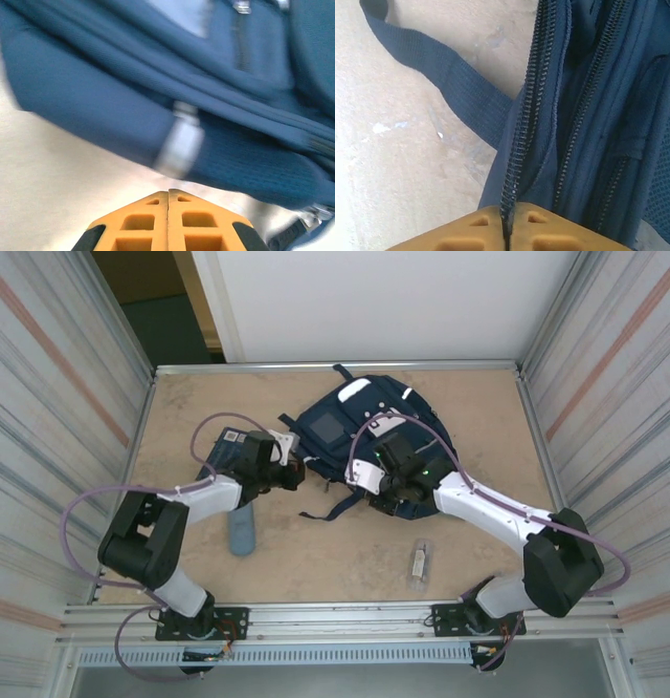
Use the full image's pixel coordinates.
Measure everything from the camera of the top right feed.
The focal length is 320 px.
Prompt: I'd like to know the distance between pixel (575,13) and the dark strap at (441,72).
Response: 8.6 cm.

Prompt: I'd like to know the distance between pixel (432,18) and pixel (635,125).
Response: 13.3 cm.

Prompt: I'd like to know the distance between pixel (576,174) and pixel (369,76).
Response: 13.3 cm.

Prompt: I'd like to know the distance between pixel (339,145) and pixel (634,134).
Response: 15.6 cm.

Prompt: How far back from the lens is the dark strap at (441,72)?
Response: 17.4 cm.

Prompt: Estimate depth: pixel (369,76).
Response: 18.3 cm.

